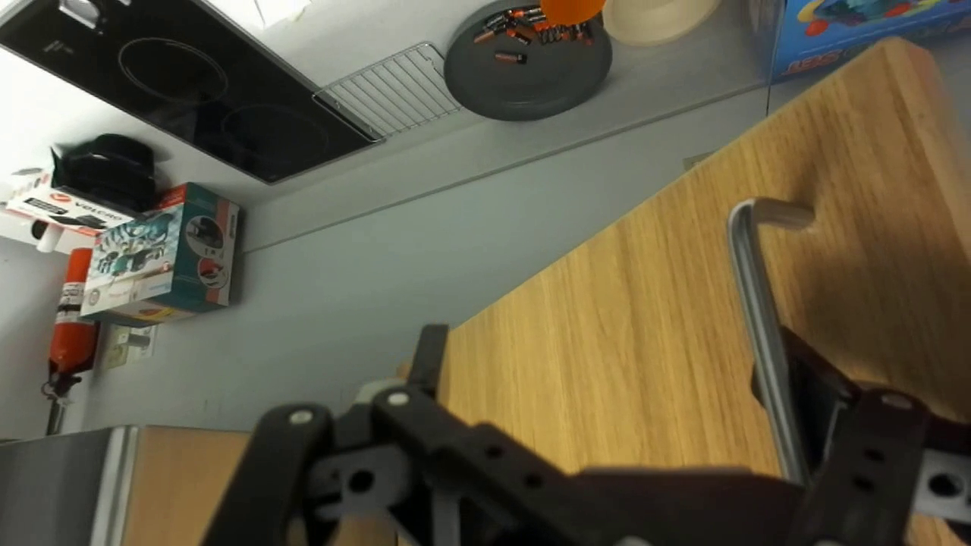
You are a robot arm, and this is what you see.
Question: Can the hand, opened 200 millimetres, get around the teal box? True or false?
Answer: false

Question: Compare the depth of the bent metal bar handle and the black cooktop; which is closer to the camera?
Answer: bent metal bar handle

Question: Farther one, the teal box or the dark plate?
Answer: teal box

